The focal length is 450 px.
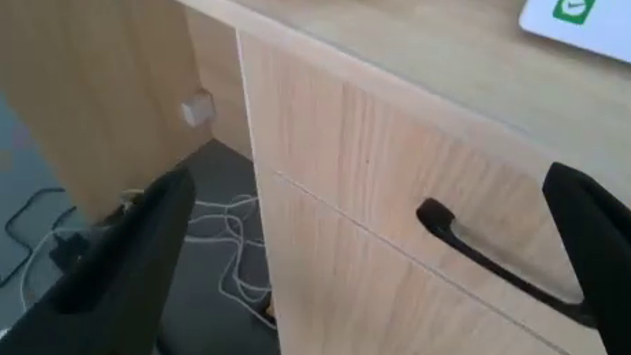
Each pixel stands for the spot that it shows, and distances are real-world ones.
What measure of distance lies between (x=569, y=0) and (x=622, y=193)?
114 millimetres

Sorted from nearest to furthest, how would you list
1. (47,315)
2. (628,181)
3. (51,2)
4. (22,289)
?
(47,315), (628,181), (51,2), (22,289)

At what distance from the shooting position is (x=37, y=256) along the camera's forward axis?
4.311 feet

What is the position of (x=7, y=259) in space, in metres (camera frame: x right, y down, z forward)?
(-0.877, 0.236, 1.309)

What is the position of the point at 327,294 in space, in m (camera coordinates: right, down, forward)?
(0.011, 0.113, 0.426)

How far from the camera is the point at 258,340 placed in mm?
1100

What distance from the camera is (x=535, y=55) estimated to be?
246 millimetres

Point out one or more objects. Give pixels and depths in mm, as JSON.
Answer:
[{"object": "curved black handle", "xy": [493, 261], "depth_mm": 242}, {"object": "white box scanner", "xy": [630, 6], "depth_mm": 224}]

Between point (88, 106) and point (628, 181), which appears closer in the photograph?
point (628, 181)

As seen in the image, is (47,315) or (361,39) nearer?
(47,315)

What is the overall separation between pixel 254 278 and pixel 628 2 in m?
1.085

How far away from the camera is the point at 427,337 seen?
35.3cm

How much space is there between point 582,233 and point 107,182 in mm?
1322

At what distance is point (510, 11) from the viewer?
0.275 m

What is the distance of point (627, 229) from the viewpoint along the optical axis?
94 mm

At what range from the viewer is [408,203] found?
0.865 feet

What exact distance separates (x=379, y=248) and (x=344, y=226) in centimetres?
3.0

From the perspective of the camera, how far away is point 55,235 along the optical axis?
4.379 feet
